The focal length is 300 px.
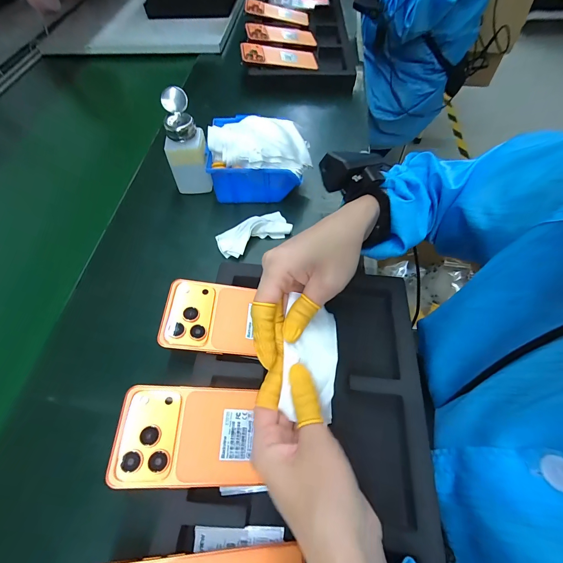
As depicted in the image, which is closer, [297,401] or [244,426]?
[297,401]

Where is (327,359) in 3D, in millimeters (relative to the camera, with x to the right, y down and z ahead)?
(39, 65, 248)

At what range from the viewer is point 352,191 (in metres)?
0.286

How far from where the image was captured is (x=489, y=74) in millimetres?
1019

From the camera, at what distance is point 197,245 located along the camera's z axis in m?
0.402

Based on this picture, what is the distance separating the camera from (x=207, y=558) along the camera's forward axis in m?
0.221

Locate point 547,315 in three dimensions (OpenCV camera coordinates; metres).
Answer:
(0.196, 0.025, 0.218)

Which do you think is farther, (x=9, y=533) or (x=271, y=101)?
(x=271, y=101)

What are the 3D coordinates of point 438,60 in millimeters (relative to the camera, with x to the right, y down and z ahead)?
(443, -622, 834)

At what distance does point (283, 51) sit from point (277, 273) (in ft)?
2.044

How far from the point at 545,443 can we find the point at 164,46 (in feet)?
3.050

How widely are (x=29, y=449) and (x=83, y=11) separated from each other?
105.0 centimetres

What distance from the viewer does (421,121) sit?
0.999 metres

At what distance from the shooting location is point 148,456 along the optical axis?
240mm

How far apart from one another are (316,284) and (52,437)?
308 mm

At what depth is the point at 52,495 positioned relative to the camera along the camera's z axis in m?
0.279

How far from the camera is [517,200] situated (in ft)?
0.818

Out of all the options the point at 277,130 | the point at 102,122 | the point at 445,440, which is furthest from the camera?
the point at 102,122

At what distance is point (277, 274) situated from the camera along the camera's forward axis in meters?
0.225

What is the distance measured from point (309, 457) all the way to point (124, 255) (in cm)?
33.1

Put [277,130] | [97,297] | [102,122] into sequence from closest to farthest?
[97,297] < [277,130] < [102,122]

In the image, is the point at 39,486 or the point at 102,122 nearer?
the point at 39,486

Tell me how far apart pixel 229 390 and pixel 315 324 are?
0.343 ft
